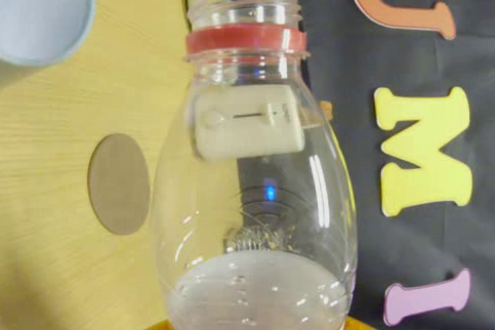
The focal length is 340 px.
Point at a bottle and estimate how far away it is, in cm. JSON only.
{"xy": [255, 240], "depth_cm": 8.7}
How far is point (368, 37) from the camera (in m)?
0.769
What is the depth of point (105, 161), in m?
0.300
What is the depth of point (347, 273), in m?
0.099
